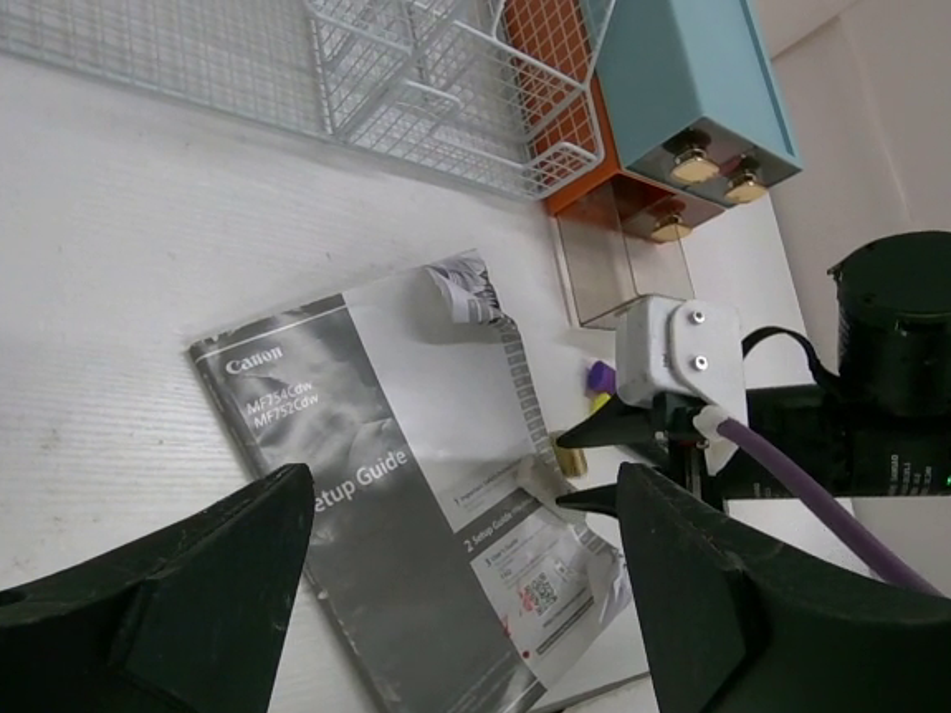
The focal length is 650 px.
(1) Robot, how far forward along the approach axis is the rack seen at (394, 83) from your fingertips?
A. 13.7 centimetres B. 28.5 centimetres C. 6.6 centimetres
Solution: B
